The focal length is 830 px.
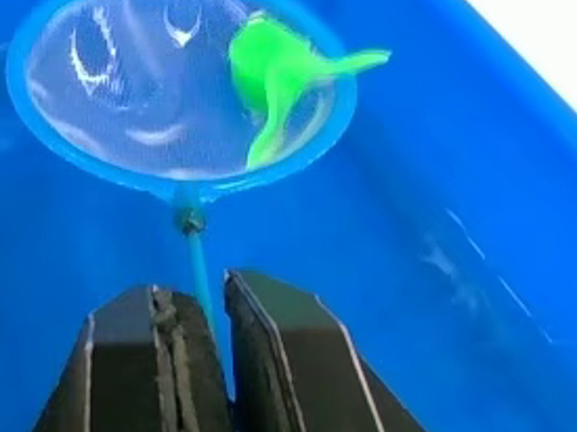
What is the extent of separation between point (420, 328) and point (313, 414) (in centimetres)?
16.8

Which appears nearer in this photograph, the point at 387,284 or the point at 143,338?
the point at 143,338

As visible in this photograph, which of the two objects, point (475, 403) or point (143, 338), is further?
point (475, 403)

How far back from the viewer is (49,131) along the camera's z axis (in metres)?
0.161

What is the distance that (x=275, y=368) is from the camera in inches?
2.76

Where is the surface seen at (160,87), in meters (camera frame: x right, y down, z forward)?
(-0.028, -0.028, 0.177)

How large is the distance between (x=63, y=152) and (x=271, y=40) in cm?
5.3

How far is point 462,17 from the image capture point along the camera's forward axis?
9.34 inches

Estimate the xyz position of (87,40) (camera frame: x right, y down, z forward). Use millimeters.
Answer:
(-44, -39, 177)

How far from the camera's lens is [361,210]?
25.0 centimetres

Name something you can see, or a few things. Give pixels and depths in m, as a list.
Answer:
- green toy fish [275,84]: 0.179 m

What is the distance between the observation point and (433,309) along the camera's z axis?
234mm

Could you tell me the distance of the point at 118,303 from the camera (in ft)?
0.263

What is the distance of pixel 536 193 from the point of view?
22.5 centimetres

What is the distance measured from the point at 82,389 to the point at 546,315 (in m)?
0.182

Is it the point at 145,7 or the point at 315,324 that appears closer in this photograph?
the point at 315,324

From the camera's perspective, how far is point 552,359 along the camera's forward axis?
22.5 centimetres
